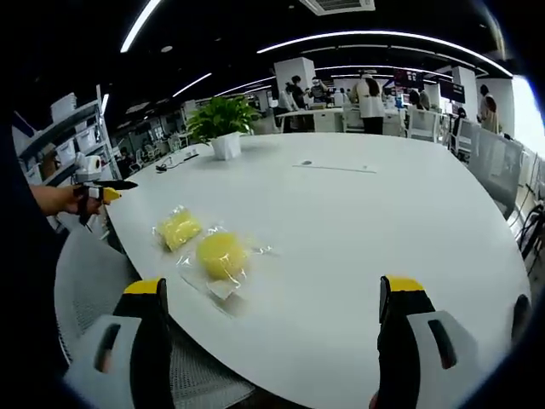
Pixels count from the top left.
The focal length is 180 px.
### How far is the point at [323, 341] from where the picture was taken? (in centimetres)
~15.1 centimetres

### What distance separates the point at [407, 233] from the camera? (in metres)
~0.259 metres

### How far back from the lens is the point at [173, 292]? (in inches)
~9.3 inches

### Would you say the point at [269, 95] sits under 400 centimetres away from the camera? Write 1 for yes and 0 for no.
0

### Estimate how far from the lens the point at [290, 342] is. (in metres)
~0.157 metres

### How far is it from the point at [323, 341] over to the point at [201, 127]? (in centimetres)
~91.4 centimetres

